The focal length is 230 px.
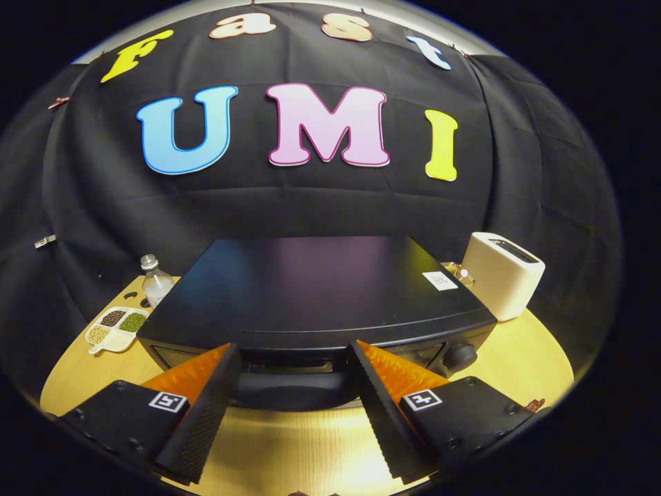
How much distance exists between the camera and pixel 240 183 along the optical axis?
59.5 centimetres

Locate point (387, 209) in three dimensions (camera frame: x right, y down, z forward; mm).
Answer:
(189, -143, 716)

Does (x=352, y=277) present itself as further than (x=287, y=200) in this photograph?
No

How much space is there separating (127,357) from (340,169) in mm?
764

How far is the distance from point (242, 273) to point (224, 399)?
15.8cm

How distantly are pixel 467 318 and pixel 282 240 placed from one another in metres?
0.26

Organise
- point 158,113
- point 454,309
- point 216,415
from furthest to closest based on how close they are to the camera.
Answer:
point 158,113 > point 454,309 > point 216,415

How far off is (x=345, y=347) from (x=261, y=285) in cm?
10.7

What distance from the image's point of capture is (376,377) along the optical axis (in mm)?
93

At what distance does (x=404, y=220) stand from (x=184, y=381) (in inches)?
30.26

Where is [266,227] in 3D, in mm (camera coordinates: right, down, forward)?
(-190, -72, 658)

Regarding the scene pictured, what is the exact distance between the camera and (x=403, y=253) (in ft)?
0.95

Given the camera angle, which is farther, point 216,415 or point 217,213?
point 217,213

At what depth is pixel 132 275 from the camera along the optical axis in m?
0.58

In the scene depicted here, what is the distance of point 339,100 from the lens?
55.9 cm

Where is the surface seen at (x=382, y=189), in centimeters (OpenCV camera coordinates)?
(17.0, -21.2, 68.9)

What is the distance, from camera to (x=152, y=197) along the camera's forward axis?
1.721ft

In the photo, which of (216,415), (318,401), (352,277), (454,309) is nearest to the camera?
(216,415)

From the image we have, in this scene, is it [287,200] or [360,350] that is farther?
[287,200]

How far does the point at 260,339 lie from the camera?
13.9 centimetres

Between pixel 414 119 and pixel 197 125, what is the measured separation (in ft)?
2.32

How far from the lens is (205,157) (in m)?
0.54

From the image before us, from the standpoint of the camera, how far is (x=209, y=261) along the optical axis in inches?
9.62
